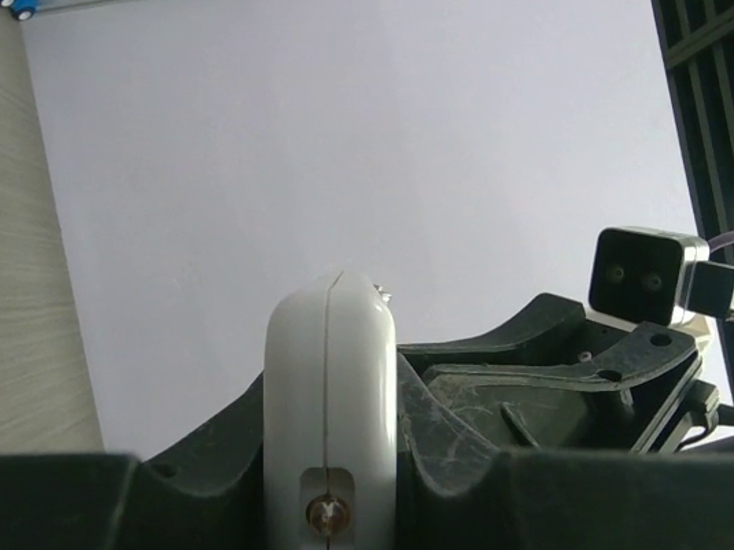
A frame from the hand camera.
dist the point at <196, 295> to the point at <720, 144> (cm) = 248.7
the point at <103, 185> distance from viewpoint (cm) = 81.5
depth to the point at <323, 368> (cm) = 7.3
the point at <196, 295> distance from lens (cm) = 82.9
